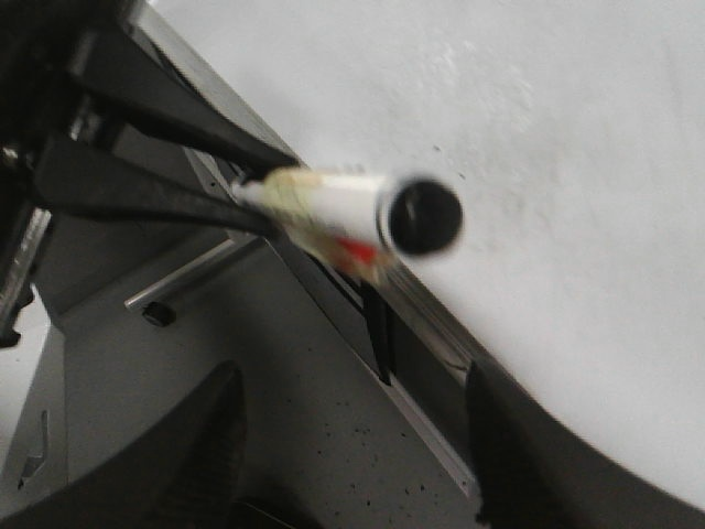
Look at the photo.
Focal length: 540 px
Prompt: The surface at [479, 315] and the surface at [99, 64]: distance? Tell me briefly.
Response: Approximately 17.2 cm.

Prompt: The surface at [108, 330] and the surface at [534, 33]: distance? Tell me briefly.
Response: Approximately 134.6 cm.

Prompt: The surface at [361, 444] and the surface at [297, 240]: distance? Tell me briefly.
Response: Approximately 101.2 cm.

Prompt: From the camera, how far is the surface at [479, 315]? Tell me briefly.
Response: Maybe 23.7 cm.

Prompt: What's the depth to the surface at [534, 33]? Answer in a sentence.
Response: I'd estimate 21.9 cm.

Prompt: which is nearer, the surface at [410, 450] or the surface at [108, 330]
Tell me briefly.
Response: the surface at [410, 450]

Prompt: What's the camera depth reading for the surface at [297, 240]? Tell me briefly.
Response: Depth: 16.4 cm.

